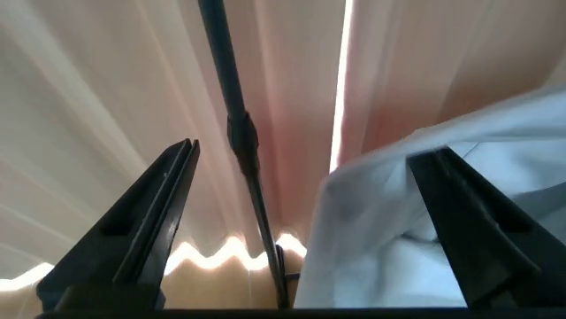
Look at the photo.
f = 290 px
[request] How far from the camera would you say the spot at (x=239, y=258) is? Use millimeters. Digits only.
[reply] 1054
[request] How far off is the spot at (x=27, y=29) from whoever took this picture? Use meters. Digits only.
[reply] 0.349
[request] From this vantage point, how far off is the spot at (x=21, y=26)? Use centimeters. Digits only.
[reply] 34.4
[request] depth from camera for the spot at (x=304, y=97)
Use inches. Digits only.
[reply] 20.2
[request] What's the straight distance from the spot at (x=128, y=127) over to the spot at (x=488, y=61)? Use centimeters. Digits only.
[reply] 60.9
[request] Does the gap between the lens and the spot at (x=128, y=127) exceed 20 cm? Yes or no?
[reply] yes
